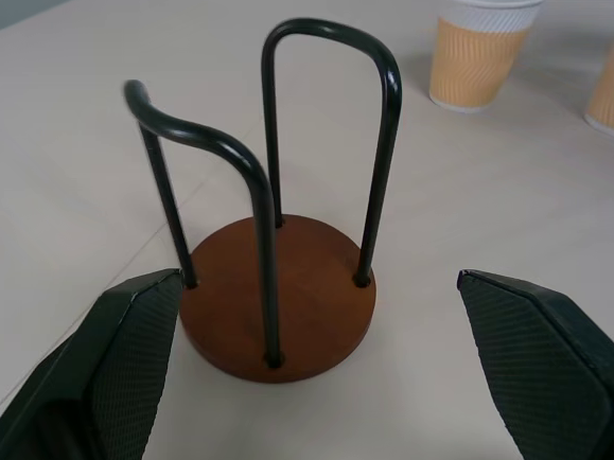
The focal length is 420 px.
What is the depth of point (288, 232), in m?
0.232
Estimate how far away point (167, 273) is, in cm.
9.7
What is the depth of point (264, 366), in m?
0.177
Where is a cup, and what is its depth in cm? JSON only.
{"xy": [484, 29], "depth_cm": 28.5}
